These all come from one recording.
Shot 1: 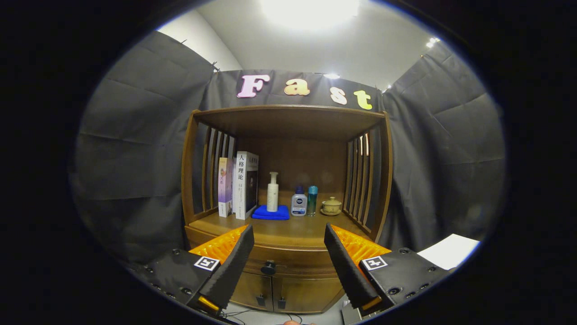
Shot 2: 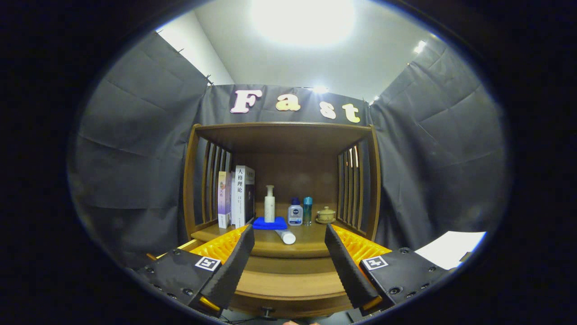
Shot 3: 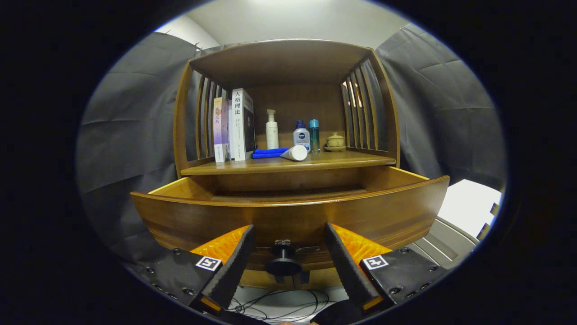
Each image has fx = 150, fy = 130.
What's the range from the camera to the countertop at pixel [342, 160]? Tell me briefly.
321 millimeters.
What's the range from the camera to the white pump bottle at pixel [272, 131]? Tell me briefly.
The depth is 517 millimeters.
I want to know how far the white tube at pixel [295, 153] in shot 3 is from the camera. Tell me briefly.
It's 342 millimeters away.
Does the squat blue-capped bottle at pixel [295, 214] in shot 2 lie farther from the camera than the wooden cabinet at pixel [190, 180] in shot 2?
Yes
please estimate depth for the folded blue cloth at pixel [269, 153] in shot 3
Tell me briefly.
Around 471 millimeters.
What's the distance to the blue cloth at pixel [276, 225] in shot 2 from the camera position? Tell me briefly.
520 millimeters or so.
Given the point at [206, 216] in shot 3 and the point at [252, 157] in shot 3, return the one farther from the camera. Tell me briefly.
Probably the point at [252, 157] in shot 3.
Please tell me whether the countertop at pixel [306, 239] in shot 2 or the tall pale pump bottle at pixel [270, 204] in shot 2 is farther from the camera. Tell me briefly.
the tall pale pump bottle
